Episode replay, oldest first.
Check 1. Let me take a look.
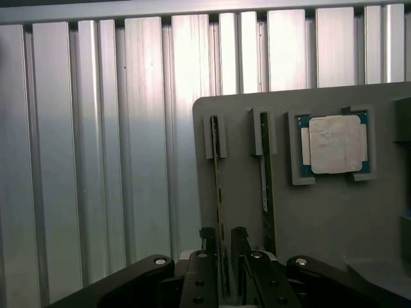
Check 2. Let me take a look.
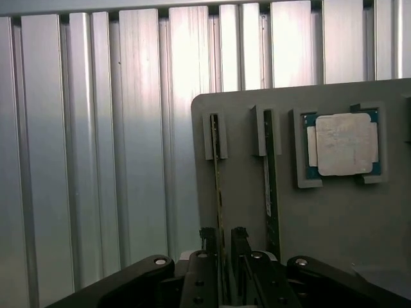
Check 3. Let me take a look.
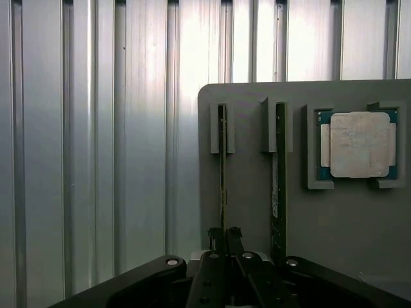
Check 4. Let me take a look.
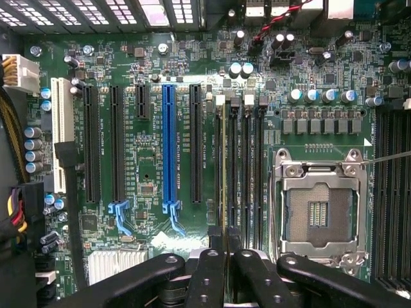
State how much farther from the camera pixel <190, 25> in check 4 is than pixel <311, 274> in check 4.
Close to 96 mm.
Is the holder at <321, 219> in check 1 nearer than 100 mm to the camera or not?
No.
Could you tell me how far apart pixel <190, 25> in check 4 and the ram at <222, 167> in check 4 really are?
Around 109 mm.
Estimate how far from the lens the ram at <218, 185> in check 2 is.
182 mm from the camera.
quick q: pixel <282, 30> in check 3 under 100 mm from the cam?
No.
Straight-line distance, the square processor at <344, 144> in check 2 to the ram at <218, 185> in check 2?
Around 92 mm, point to point.
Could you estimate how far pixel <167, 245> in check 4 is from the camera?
Somewhere near 203 mm.
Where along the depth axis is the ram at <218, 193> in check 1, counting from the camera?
I'd estimate 190 mm.
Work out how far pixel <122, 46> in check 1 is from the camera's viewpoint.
Depth: 216 mm.
